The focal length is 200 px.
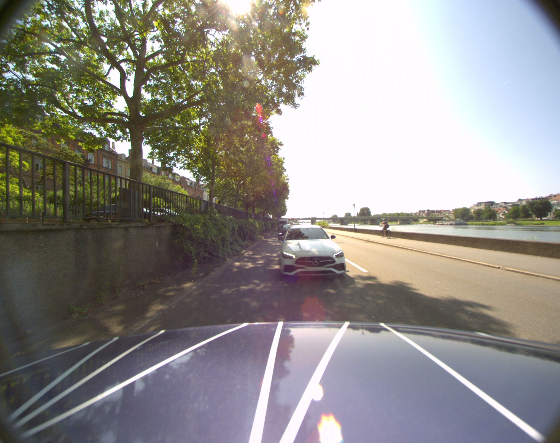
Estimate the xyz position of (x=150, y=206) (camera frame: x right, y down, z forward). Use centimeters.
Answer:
(-348, -47, 522)

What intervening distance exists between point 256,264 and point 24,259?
610cm

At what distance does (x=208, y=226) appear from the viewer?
7.69 m

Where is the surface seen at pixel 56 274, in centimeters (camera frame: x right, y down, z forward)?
(-331, 75, 290)

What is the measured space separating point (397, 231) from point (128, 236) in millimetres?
21266

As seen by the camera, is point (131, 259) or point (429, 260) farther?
point (429, 260)

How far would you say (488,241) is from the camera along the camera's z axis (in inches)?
375

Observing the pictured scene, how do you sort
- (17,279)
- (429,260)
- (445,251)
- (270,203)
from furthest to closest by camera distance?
(270,203)
(445,251)
(429,260)
(17,279)

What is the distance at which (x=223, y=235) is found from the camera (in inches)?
328

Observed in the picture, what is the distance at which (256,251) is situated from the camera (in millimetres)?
11967

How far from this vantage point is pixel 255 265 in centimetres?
795

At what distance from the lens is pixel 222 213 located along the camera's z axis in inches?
444

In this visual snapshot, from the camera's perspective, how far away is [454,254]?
9.31 metres

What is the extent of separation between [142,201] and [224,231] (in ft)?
13.8

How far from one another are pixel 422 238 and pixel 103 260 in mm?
16979

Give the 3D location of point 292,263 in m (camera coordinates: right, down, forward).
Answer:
(0.32, 1.11, 5.49)

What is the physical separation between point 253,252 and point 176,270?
18.3ft

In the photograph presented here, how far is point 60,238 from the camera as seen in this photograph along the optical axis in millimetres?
2918

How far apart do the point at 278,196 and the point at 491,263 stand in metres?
30.2

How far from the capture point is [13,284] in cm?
243

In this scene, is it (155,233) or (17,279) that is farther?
(155,233)

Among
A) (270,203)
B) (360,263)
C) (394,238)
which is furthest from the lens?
(270,203)
